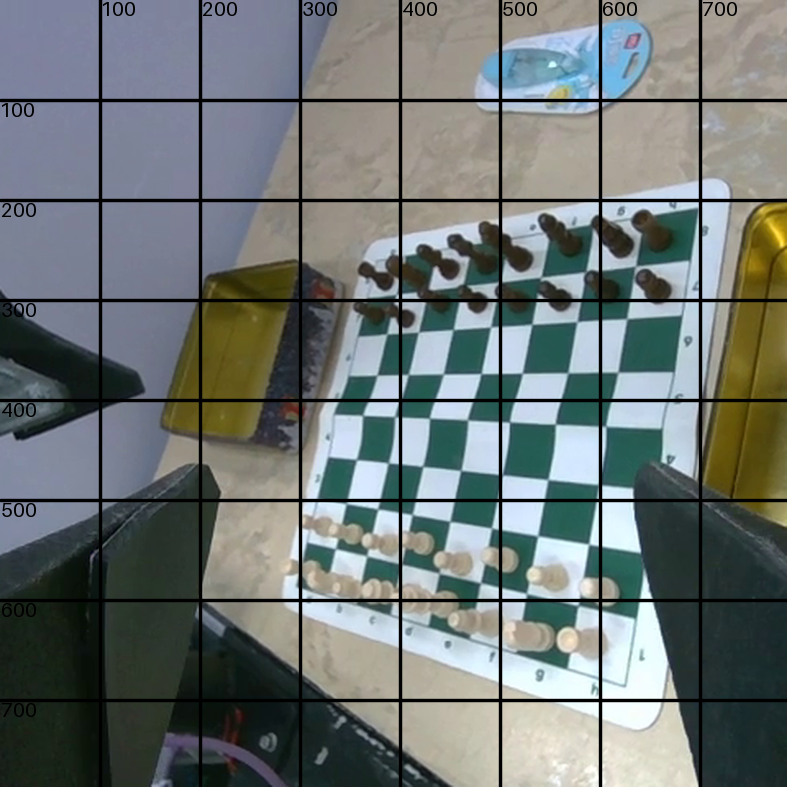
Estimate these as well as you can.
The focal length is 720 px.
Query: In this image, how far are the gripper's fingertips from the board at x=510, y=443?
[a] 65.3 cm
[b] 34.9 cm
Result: b
